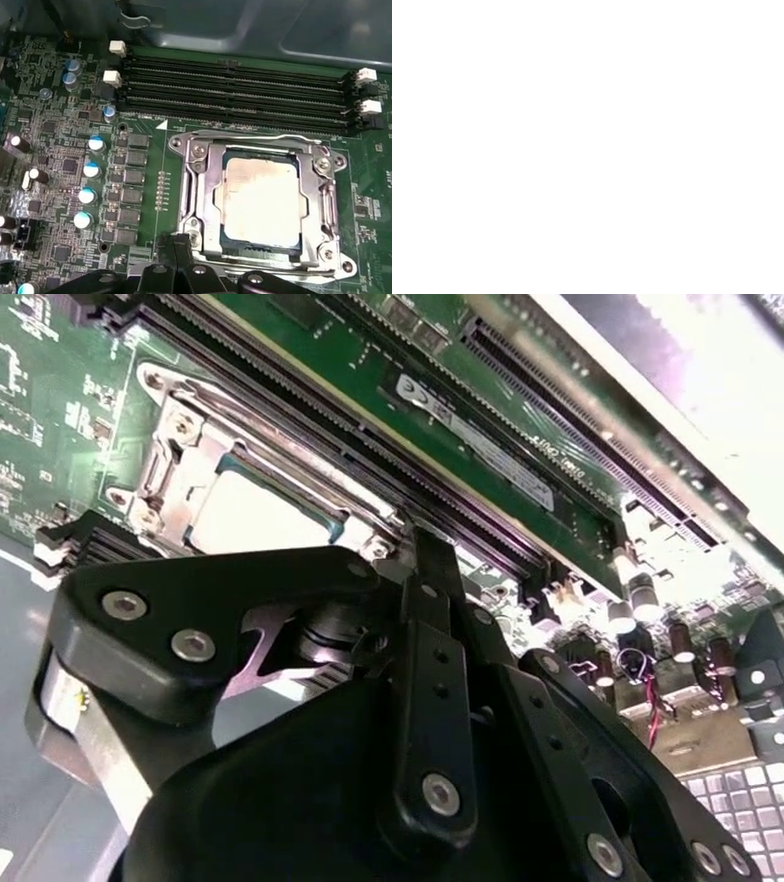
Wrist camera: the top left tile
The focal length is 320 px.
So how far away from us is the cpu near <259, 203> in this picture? Around 6.7 in.
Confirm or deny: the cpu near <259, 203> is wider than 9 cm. Nope.
